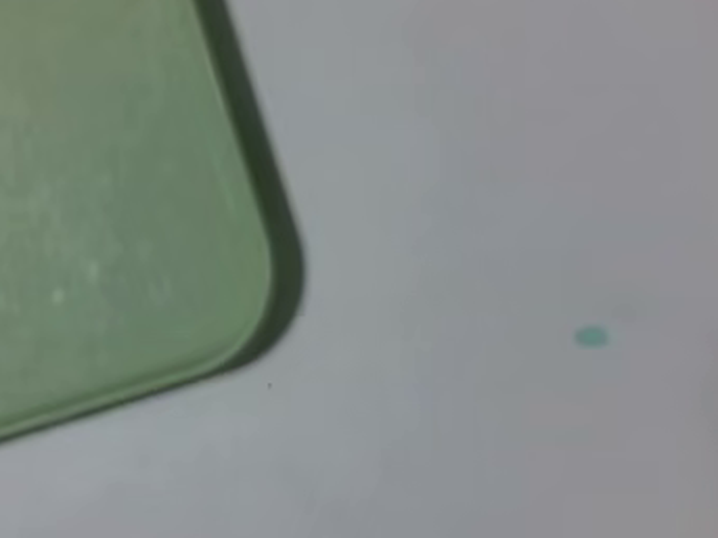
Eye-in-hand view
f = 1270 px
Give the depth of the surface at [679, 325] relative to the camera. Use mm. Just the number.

374

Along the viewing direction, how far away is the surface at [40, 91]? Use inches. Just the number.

16

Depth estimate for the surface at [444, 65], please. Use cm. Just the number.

39

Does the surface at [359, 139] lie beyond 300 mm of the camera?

Yes

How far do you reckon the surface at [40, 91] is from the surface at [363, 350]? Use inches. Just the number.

5

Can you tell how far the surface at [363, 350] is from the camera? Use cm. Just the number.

39

